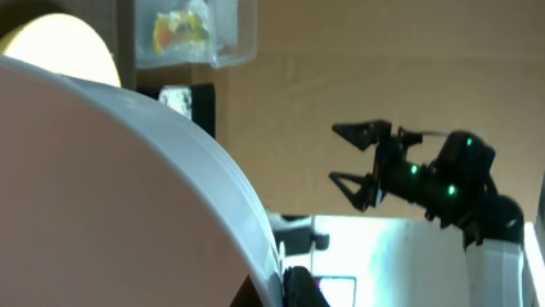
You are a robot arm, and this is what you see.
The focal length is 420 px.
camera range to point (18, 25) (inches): 11.4
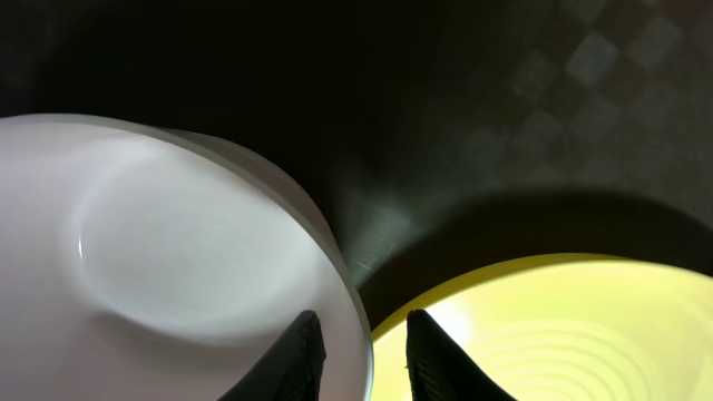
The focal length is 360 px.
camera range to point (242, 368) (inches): 5.1
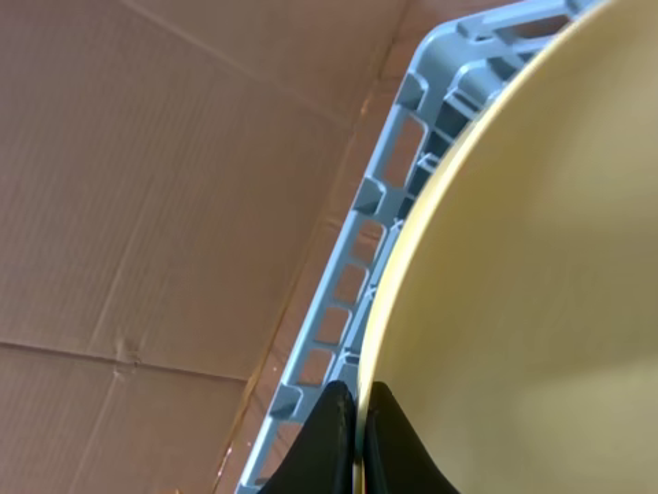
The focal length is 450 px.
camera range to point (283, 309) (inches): 25.0
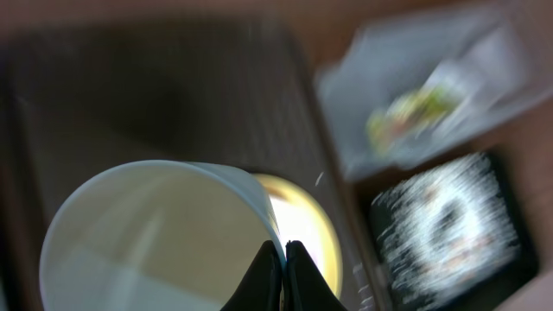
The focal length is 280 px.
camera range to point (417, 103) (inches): 14.8
